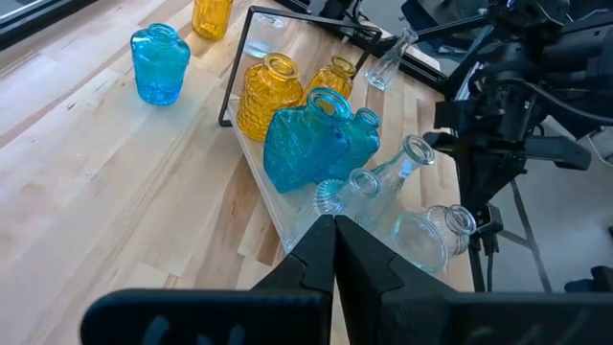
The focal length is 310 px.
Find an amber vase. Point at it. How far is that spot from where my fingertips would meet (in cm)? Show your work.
Where the fingertips would meet: pixel (337, 229), depth: about 11.0 cm
Amber vase: pixel (271, 94), depth: about 35.4 cm
Ahead = object depth - fingertip depth = 35.4 - 11.0 = 24.4 cm
Right of the fingertips: about -5.2 cm
Down from the fingertips: about -11.1 cm
Straight-line distance = sqrt(ahead^2 + right^2 + down^2) = sqrt(24.4^2 + (-5.2)^2 + (-11.1)^2) = 27.3 cm
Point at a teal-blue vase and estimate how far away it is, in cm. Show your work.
Position in the image: (160, 51)
Edges: (156, 24), (168, 104)
Span in the image = sqrt((168 - 156)^2 + (104 - 24)^2) = 81 px
Actual span: about 10.1 cm
Depth = focal length * actual span / span in the image = 310 * 10.1 / 81 = 38.7 cm
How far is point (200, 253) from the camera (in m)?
0.344
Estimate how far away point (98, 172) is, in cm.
34.7
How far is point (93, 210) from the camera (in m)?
0.323
